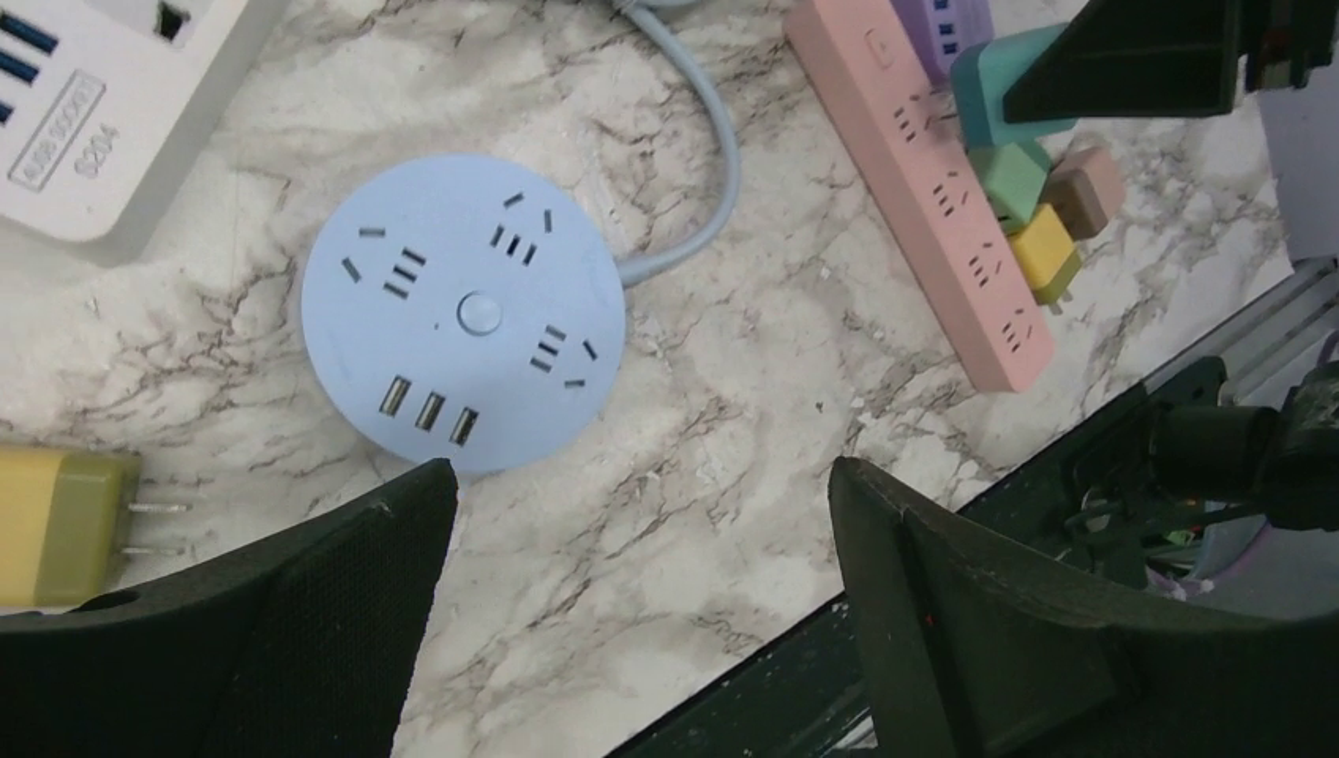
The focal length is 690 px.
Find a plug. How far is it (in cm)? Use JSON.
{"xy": [1044, 245], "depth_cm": 38.0}
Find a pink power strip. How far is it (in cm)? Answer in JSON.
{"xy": [848, 35], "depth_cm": 31.1}
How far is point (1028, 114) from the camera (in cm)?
28.7
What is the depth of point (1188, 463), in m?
0.429
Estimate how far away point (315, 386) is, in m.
0.234
